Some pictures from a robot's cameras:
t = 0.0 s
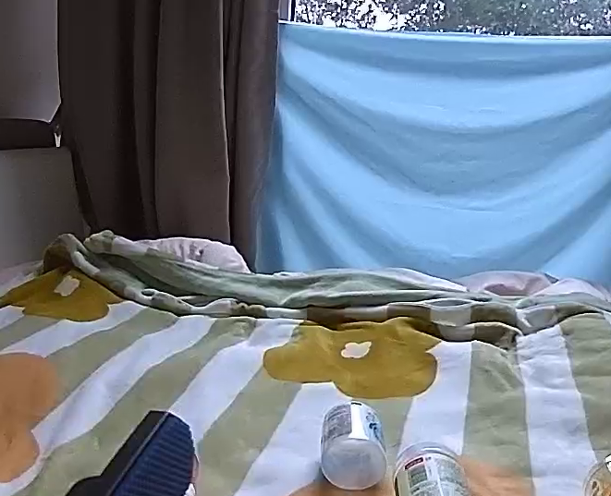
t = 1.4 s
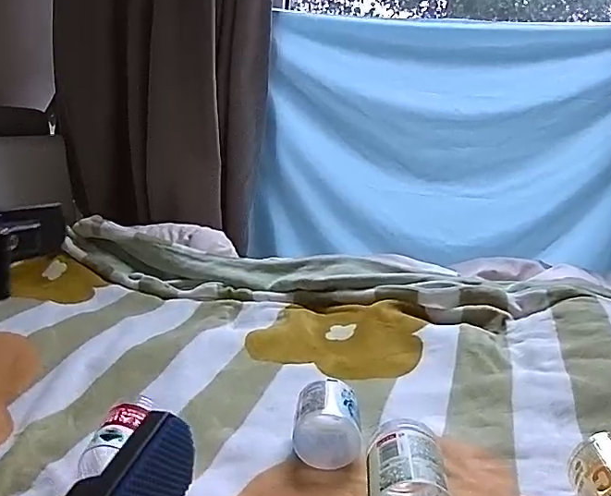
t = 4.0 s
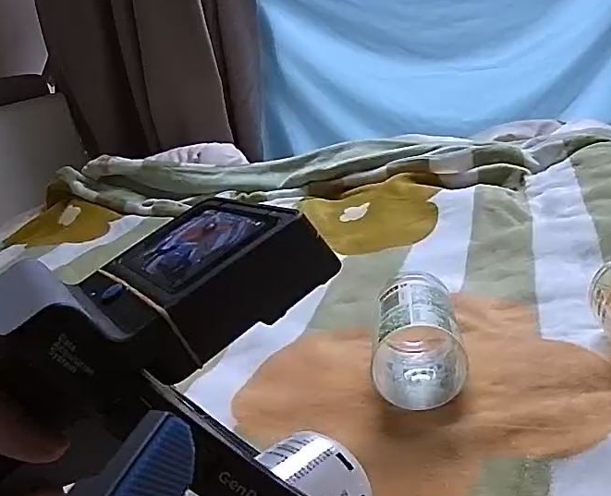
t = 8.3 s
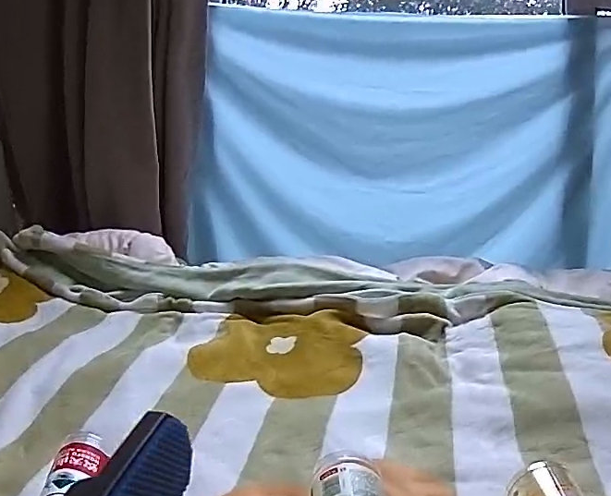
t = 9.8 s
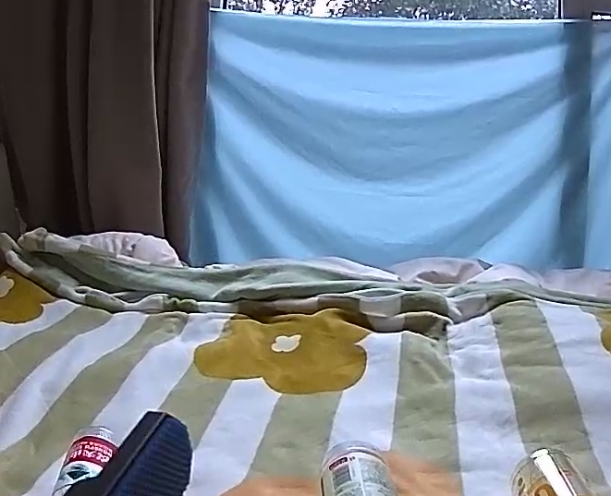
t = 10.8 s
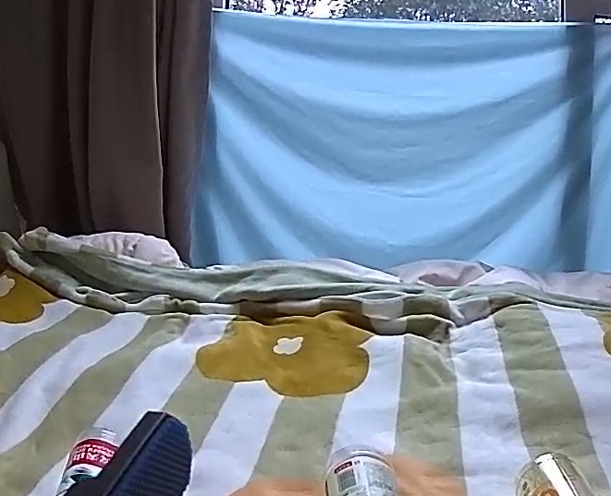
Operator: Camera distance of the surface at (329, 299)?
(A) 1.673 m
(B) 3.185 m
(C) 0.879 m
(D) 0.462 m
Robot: C
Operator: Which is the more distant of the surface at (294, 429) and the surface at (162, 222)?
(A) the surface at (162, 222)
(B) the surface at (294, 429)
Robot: A
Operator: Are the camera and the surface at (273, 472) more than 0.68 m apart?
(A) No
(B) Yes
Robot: A
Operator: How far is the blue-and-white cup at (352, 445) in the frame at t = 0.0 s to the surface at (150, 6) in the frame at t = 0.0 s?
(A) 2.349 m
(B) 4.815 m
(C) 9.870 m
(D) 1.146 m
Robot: D
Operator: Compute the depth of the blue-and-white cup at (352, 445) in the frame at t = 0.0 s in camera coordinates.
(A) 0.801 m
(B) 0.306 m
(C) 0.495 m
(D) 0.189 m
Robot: C
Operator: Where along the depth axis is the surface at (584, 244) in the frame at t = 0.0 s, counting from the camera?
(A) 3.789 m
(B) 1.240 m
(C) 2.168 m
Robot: B
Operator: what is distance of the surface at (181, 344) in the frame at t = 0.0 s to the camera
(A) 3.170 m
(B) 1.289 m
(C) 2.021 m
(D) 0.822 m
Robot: D
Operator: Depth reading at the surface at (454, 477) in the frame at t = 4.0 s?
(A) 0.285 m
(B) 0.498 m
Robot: A
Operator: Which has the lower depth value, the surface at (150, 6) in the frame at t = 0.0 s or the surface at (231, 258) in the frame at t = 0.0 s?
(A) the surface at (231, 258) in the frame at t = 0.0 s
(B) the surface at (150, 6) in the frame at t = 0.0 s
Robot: A
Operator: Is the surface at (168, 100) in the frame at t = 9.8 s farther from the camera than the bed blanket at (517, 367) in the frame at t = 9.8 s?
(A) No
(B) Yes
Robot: B
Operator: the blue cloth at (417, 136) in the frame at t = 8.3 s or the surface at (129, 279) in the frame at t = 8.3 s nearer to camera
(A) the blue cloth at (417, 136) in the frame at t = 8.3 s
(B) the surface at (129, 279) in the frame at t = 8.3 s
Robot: B
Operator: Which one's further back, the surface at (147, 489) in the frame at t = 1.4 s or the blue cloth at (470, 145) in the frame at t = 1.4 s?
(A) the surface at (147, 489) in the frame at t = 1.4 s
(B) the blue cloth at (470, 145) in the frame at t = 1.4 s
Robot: B
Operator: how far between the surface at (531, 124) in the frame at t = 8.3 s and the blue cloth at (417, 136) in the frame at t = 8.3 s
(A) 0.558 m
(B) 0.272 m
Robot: B
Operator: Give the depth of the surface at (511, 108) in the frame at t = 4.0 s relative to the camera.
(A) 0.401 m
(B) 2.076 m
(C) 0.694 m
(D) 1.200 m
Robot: D
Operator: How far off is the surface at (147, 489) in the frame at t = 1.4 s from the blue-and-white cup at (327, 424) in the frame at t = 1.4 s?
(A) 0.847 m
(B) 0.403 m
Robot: B
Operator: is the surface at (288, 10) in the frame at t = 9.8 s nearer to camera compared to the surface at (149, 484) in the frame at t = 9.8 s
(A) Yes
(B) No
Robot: B
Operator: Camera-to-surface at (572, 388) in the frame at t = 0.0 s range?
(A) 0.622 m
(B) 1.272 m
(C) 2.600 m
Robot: A
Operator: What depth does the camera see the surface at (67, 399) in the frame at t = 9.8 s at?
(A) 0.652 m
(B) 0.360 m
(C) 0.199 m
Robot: A
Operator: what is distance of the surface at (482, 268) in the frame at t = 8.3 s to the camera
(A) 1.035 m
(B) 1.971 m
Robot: A
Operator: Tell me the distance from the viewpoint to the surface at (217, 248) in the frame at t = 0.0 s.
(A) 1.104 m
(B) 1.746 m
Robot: A
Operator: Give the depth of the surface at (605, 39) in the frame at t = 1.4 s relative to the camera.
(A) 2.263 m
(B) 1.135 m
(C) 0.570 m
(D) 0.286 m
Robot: B
